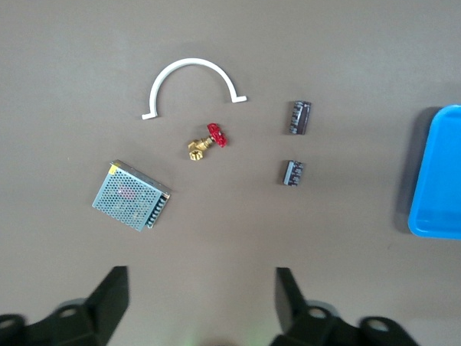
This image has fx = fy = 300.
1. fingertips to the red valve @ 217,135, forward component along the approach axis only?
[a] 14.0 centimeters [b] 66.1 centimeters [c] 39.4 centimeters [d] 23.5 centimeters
c
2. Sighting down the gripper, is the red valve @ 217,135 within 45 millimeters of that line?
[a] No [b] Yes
a
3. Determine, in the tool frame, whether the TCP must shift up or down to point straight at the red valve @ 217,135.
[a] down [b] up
b
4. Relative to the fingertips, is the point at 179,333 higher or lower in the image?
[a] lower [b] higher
a
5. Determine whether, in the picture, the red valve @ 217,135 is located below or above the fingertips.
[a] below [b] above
b
